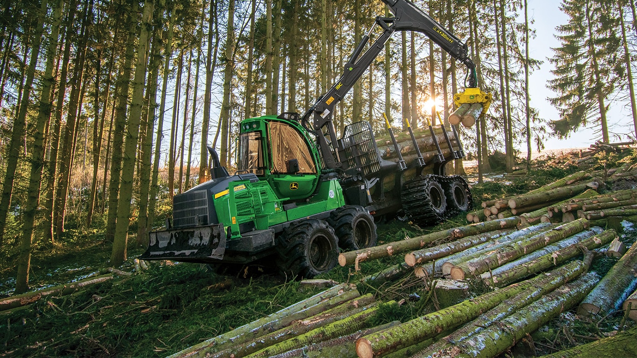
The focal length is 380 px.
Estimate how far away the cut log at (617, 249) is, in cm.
487.5
